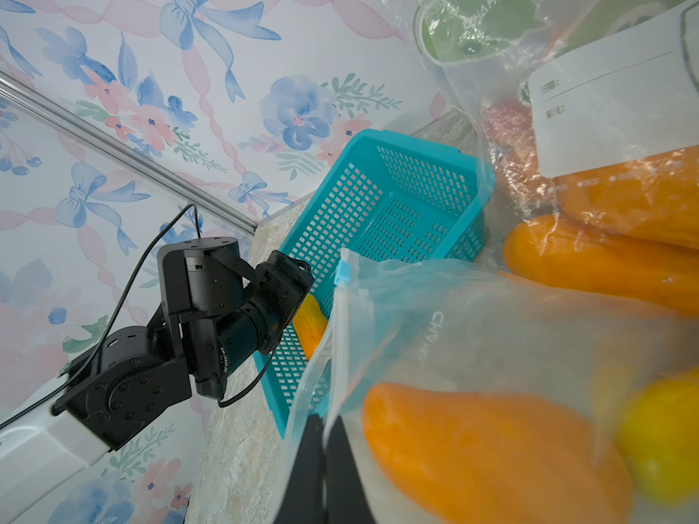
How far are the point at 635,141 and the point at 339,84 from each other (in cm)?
41.5

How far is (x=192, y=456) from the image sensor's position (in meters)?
0.660

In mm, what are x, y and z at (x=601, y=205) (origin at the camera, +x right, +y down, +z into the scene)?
(176, -37, 219)

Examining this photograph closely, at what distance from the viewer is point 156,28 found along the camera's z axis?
0.444 meters

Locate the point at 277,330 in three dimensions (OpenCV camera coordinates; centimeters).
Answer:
(-8.9, 7.7, 34.8)

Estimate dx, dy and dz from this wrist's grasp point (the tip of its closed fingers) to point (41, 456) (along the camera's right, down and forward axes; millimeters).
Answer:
(-211, 77, 96)

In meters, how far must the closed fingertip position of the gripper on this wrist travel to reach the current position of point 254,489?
0.505

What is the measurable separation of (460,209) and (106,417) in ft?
1.344

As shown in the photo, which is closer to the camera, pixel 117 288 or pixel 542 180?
pixel 542 180

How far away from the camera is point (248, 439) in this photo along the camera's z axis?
529mm

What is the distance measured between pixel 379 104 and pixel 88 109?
0.611 m

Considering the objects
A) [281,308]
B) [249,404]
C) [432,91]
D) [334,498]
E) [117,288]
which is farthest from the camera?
[117,288]

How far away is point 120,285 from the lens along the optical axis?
62.3cm

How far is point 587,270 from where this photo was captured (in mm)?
241

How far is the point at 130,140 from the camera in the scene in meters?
0.649

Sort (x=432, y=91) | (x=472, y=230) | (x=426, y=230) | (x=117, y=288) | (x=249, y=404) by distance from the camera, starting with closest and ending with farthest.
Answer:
(x=472, y=230), (x=426, y=230), (x=432, y=91), (x=249, y=404), (x=117, y=288)

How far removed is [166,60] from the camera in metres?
0.486

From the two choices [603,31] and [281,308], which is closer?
[603,31]

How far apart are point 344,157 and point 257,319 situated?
282 mm

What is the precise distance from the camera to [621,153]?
206mm

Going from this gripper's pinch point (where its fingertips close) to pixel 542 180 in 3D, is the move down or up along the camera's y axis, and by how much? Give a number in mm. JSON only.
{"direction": "up", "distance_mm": 111}

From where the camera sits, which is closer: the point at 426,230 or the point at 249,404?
the point at 426,230

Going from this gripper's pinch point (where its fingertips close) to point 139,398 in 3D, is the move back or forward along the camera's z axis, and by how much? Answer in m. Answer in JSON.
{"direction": "forward", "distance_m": 0.124}

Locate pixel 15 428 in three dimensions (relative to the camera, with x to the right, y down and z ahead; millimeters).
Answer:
(-235, 110, 189)

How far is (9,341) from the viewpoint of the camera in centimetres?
47.9

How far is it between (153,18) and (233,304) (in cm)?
46.9

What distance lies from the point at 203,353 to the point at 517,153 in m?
0.317
